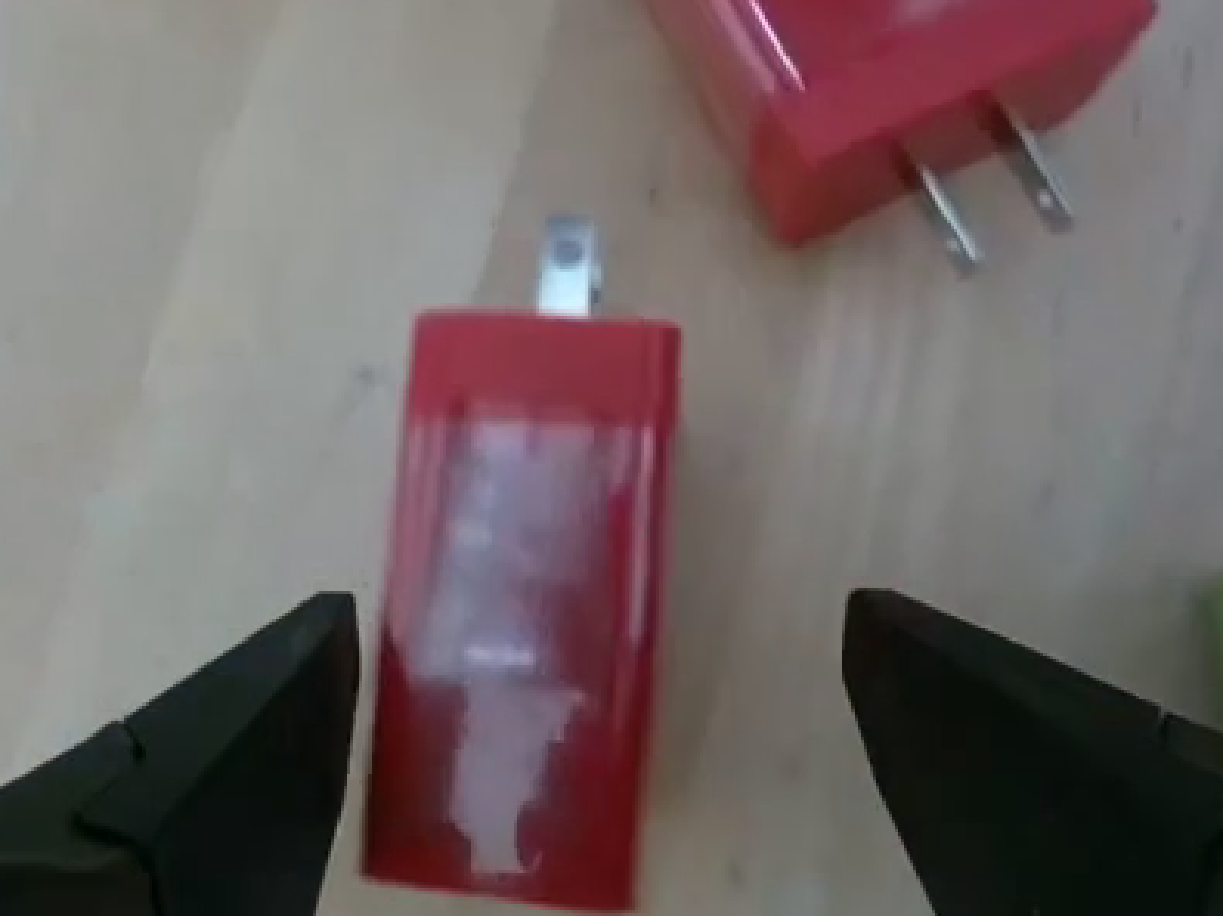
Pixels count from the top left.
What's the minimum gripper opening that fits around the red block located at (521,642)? 28 millimeters.
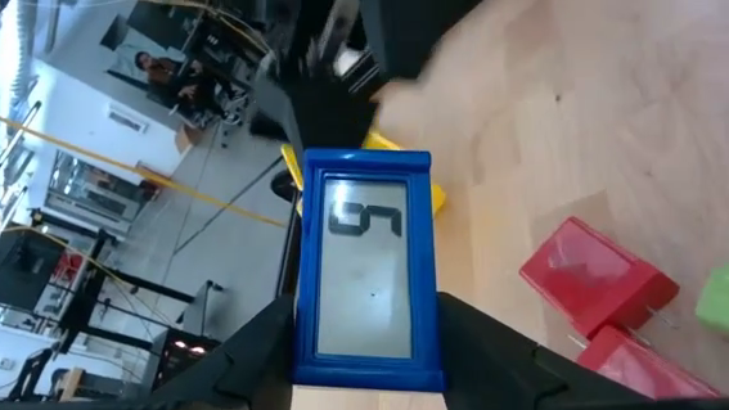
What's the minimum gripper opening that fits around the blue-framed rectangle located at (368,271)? 32 millimeters.
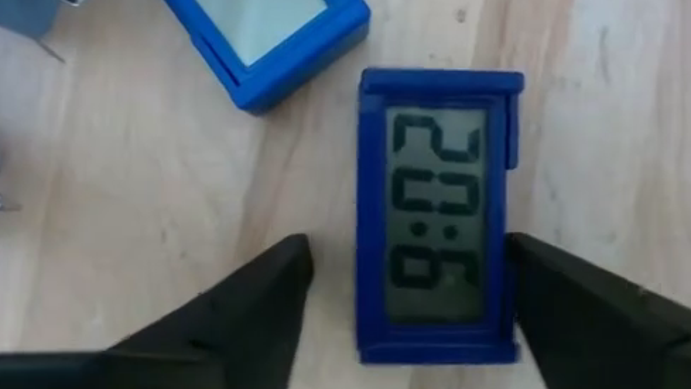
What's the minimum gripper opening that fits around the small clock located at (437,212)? 28 millimeters.
